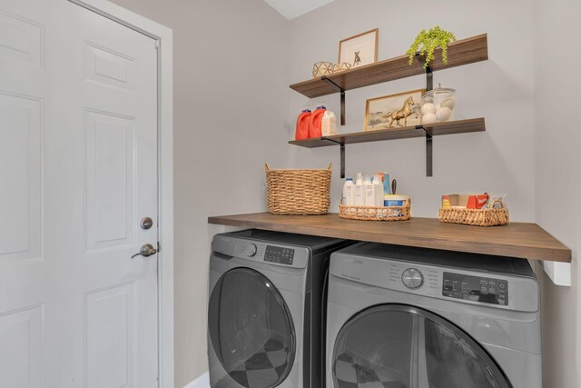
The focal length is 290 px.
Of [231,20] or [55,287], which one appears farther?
[231,20]

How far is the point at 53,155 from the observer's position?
1176mm

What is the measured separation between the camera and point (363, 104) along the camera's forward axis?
2023 millimetres

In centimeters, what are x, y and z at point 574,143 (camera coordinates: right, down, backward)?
(82, -15, -83)

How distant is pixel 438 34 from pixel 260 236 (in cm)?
141

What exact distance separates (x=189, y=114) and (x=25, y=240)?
937 mm

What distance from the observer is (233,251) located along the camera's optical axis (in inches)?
61.2

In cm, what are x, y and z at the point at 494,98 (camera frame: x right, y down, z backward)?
(112, -52, -158)

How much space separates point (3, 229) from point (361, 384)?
148 cm

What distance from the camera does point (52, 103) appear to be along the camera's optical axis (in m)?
1.17

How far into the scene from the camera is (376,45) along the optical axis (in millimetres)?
1936

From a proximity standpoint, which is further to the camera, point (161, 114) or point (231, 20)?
point (231, 20)

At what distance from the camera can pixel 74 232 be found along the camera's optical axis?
1235mm

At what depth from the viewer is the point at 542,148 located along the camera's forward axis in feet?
4.18

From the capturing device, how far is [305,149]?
7.55ft

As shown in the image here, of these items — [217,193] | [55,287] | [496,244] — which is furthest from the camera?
[217,193]

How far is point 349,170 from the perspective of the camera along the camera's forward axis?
208 centimetres

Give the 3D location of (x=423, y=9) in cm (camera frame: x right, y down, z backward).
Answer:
(82, -114, -179)

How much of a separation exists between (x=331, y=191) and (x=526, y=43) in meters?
1.36

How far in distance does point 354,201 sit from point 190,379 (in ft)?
4.52

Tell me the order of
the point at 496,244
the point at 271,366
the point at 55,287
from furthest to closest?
the point at 271,366
the point at 55,287
the point at 496,244

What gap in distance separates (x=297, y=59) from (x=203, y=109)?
3.41 ft

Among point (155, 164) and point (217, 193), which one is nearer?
point (155, 164)
